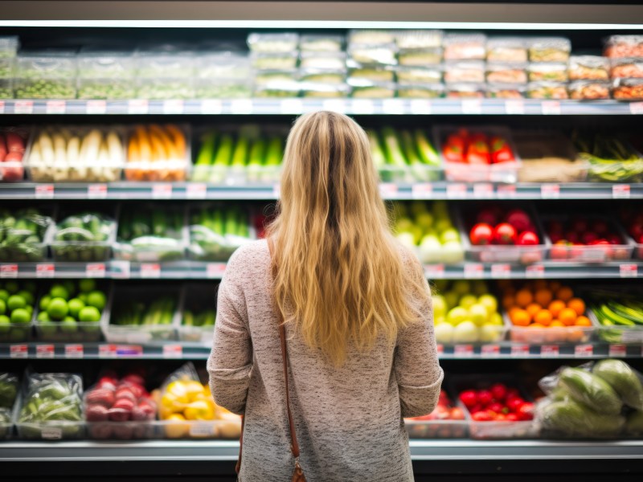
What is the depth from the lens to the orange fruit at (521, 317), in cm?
308.0
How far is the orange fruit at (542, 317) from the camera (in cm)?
307.4
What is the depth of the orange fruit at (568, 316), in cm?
307.8
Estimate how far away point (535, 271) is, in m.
2.996
